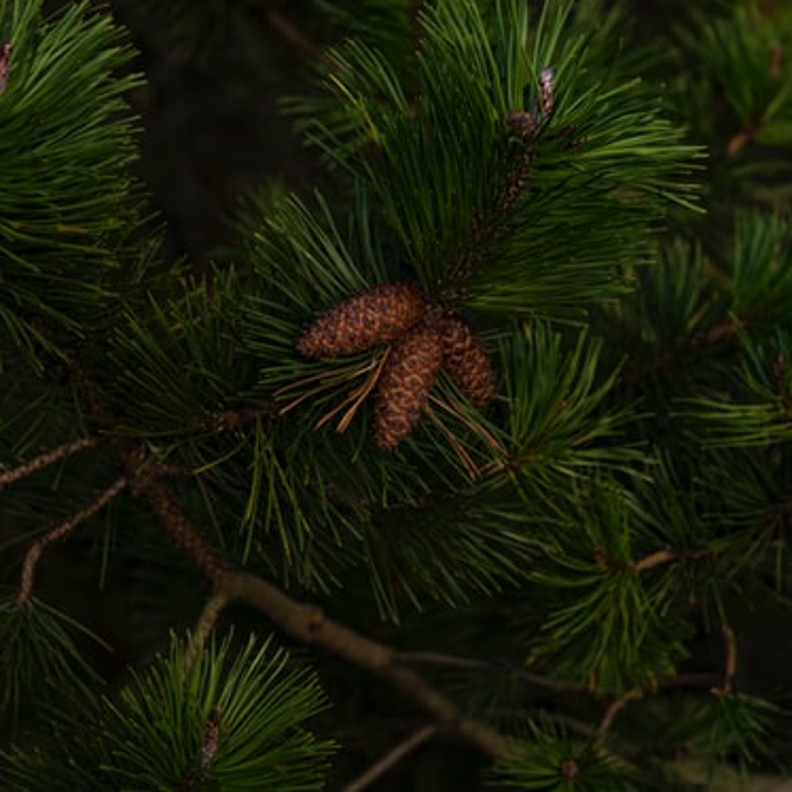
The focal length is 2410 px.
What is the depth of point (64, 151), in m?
0.809
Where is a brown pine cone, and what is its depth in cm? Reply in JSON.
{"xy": [363, 320], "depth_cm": 83.6}
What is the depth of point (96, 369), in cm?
89.2
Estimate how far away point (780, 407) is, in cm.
92.5
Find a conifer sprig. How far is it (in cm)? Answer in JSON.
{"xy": [486, 151], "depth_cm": 80.8}
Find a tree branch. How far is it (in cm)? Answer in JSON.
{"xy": [310, 623], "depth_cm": 102.1}
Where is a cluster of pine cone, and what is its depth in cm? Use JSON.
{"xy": [407, 356], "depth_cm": 84.4}
